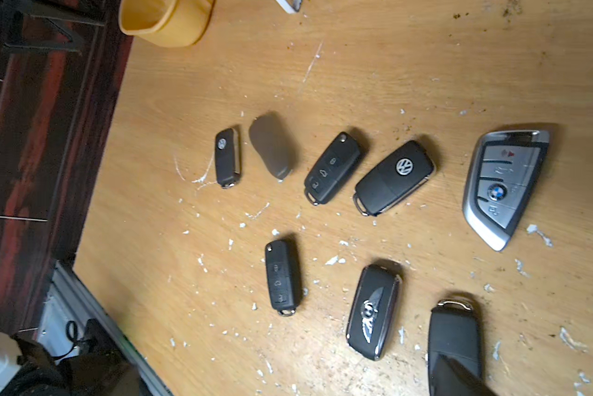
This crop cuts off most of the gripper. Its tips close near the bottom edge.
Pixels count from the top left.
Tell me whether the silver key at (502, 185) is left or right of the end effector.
Right.
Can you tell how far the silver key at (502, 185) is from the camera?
The camera is 211 mm from the silver key at (502, 185).
